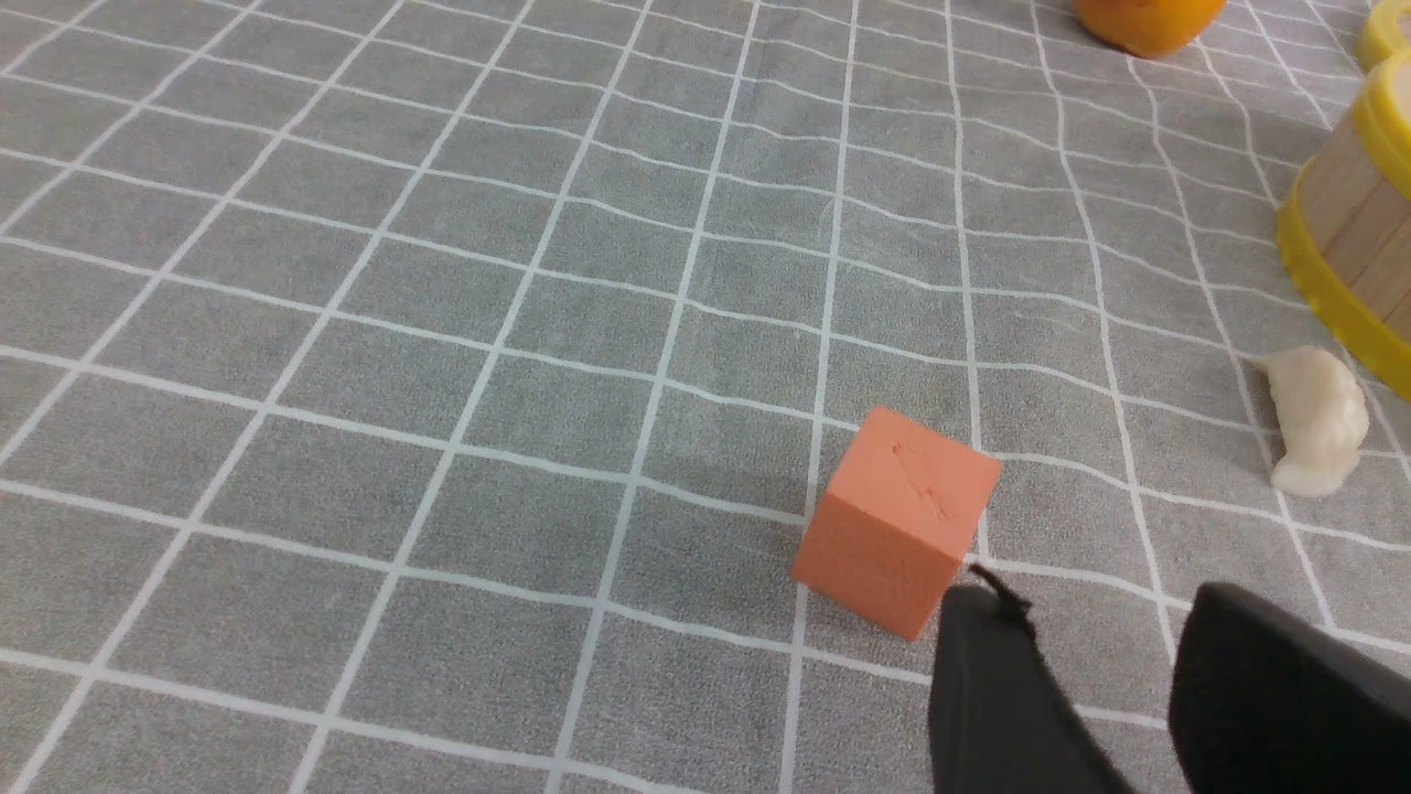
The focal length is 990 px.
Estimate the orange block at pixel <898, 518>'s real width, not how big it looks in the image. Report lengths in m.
about 0.034 m
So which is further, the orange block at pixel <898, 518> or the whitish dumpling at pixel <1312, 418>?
the whitish dumpling
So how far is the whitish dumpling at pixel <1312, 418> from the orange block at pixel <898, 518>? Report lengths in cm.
about 16.7 cm
